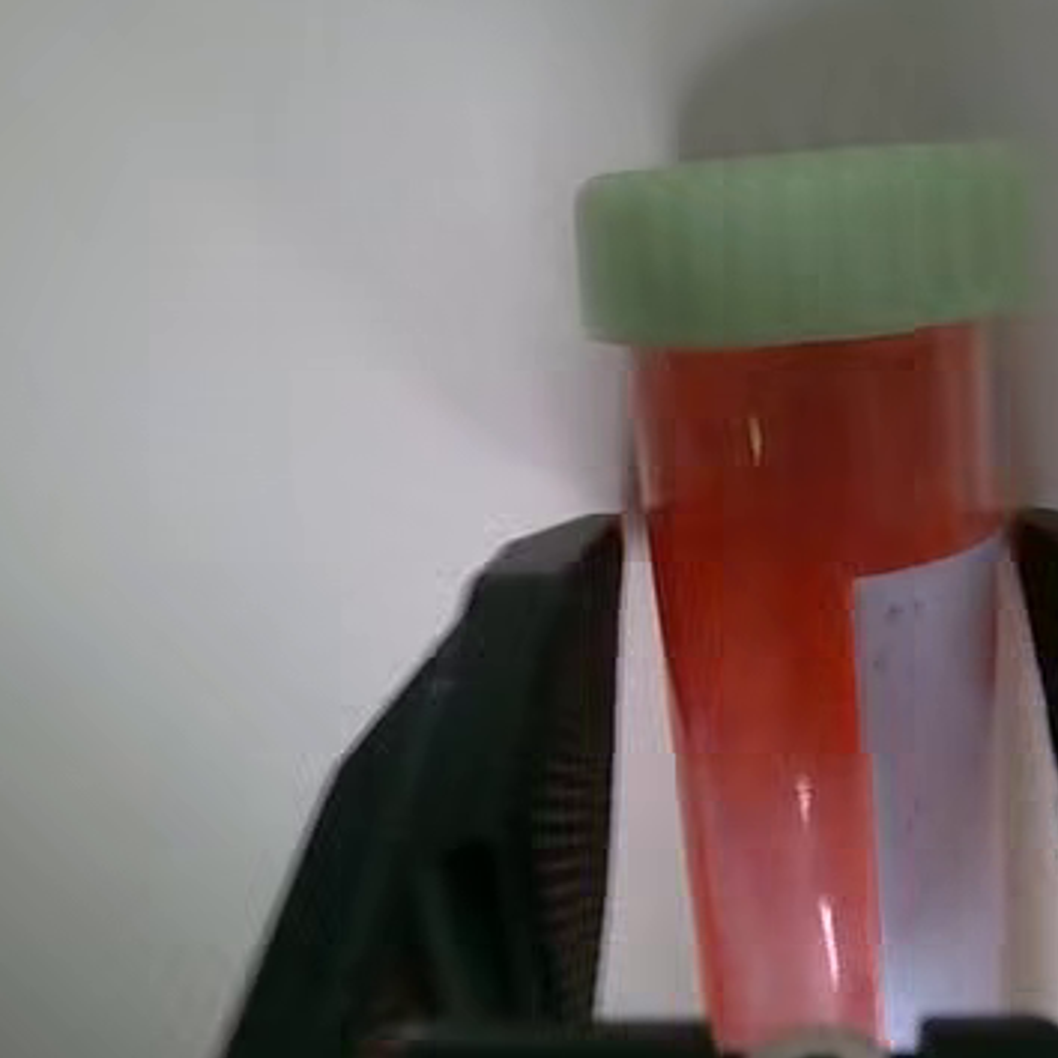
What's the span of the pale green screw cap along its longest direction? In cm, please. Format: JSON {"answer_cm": 4}
